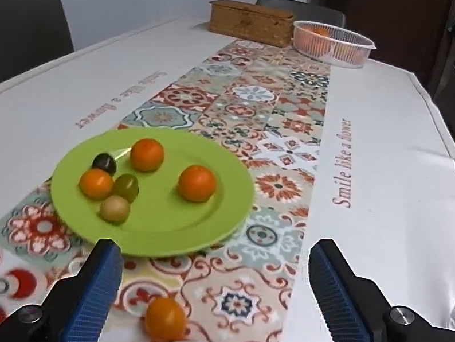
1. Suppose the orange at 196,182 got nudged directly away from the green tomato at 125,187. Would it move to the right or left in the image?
right
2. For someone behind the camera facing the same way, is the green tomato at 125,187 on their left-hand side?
yes
